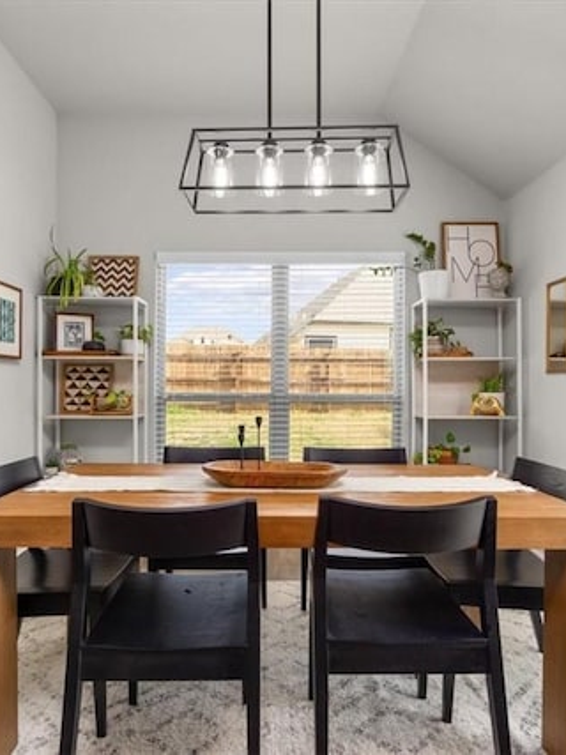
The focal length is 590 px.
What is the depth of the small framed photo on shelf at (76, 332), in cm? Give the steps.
Edges: (74, 313), (74, 352)
Real size ≈ 24.5 cm
Apparent size = 352 - 313 = 39 px
Distance = focal length * real size / apparent size = 590 * 24.5 / 39 = 370.6 cm
